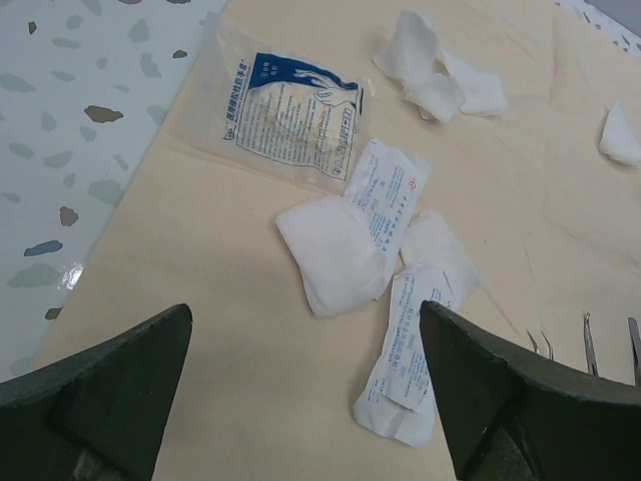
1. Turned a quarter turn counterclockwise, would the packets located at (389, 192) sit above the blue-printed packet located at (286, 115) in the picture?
Yes.
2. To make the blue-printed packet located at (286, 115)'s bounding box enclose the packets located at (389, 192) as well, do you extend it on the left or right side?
Right.
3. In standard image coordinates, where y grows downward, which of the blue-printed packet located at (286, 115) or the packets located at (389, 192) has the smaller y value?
The blue-printed packet.
